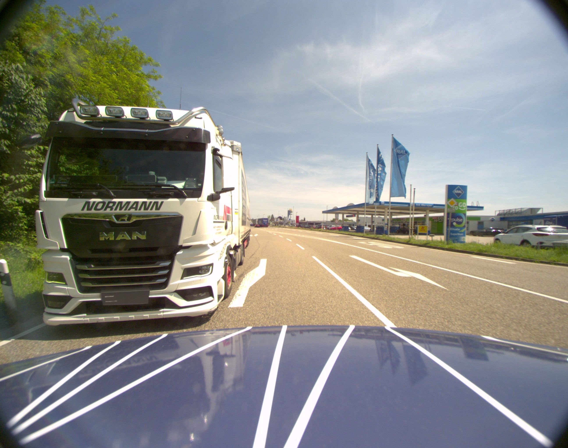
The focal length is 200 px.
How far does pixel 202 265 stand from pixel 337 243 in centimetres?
1430

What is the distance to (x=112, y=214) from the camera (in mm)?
2841

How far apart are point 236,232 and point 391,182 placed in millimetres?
17965

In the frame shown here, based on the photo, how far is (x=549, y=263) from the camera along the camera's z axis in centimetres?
743

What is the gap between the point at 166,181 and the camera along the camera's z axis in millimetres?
4140

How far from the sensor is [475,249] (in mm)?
10189

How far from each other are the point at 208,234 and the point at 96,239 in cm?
150

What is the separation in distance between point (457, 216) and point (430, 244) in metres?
2.28

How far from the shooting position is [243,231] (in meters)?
7.34

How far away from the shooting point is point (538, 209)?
135 ft

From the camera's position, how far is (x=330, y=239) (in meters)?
19.7

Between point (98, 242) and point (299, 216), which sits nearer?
point (98, 242)

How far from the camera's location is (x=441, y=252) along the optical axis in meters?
11.2

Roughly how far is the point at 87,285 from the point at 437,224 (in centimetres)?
5485

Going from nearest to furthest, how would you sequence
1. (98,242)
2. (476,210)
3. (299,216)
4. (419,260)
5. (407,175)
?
1. (98,242)
2. (419,260)
3. (407,175)
4. (476,210)
5. (299,216)

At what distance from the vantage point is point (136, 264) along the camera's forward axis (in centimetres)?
291

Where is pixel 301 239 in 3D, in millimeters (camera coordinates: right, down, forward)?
(1711, 1355, 20902)

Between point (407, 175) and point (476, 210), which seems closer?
point (407, 175)

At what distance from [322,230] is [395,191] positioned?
18.9 metres

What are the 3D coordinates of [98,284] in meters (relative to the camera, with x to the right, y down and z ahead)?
(-2.75, 0.85, 2.94)

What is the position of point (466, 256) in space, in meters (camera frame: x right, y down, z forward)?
(8.92, 1.48, 9.81)

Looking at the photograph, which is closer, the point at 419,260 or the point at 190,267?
the point at 190,267

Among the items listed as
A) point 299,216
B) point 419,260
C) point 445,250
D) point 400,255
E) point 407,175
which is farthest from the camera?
point 299,216
